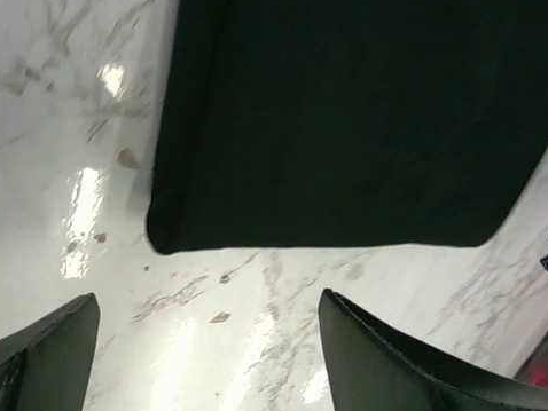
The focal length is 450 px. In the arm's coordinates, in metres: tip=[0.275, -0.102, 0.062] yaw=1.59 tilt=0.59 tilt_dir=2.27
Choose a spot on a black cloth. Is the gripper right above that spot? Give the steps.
Black cloth: pixel (359, 107)
Going straight down, the gripper lands at: (157, 245)
Gap right in the image ≈ 0.098 m
Gap up in the image ≈ 0.045 m
Image right, in the arm's axes = (cos(yaw), sin(yaw)) = (cos(1.59), sin(1.59)) = (-0.019, 1.000)
Image up, in the arm's axes = (-sin(yaw), cos(yaw)) = (-1.000, -0.019)
Move = gap right × image right + gap up × image up = 0.098 × (-0.019, 1.000) + 0.045 × (-1.000, -0.019) = (-0.047, 0.097) m
Goal = tip + move = (0.275, -0.102) + (-0.047, 0.097) = (0.228, -0.005) m
Distance to move = √((-0.047)² + 0.097²) = 0.108 m
Lined up (within 0.02 m)? 0.108 ≥ 0.02, so no
